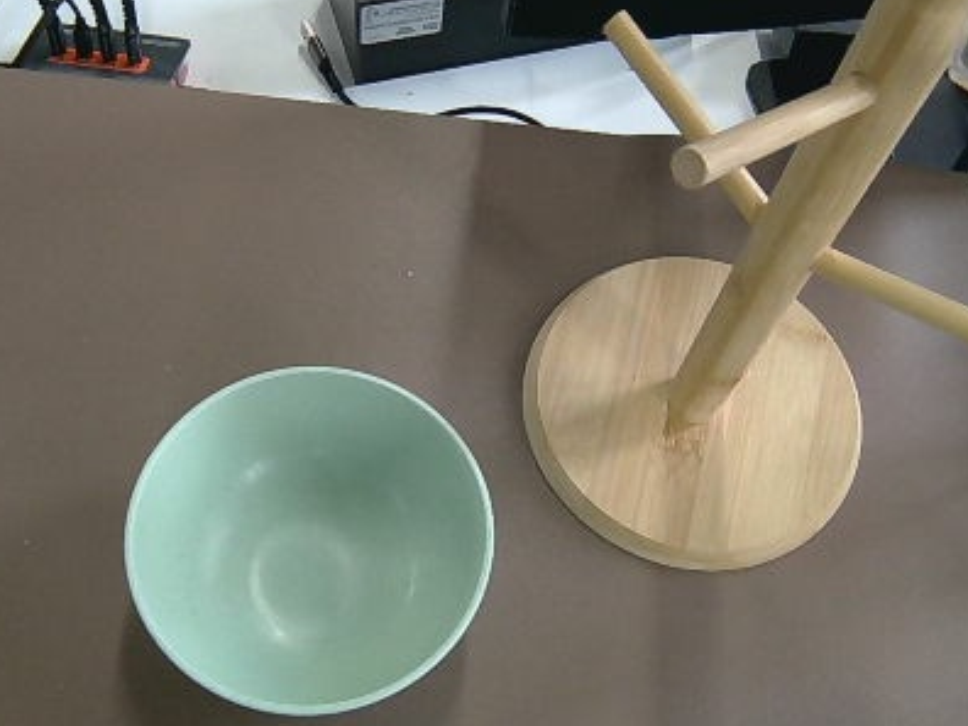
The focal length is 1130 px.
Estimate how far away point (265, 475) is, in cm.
45.6
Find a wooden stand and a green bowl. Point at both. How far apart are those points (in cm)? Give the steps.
Wooden stand: at (688, 394), depth ~ 47.3 cm
Green bowl: at (314, 519), depth ~ 46.0 cm
Gap in the image plane ~ 16.3 cm
Depth gap = 47.3 - 46.0 = 1.3 cm
Straight-line distance = sqrt(gap in the image plane**2 + depth gap**2) = sqrt(16.3**2 + 1.3**2) = 16.4 cm
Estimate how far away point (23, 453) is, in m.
0.479
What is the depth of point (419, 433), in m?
0.439
